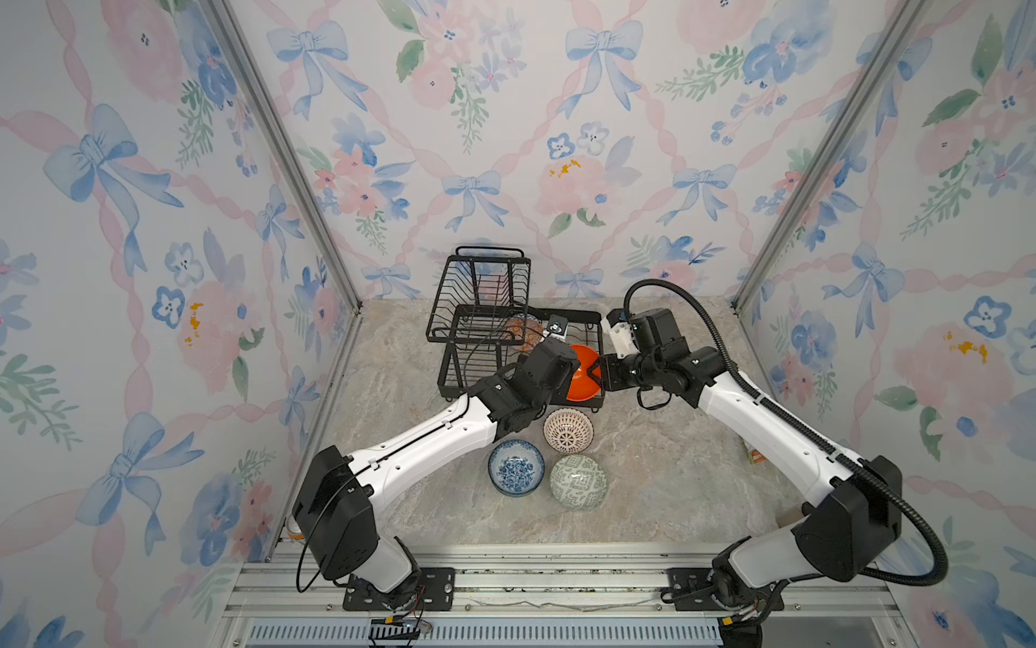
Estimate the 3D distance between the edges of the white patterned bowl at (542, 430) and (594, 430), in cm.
11.9
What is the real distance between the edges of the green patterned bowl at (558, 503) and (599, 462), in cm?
12.1
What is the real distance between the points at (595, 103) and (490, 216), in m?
0.355
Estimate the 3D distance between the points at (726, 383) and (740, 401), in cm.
3.3
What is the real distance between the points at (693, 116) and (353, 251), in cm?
90.9
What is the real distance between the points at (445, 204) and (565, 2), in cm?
47.9
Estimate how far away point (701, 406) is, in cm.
56.7
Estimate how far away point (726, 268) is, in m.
1.175
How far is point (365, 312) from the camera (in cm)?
122.7
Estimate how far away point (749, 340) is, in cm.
120.6
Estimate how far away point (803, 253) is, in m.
0.995
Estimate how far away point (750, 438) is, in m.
0.516
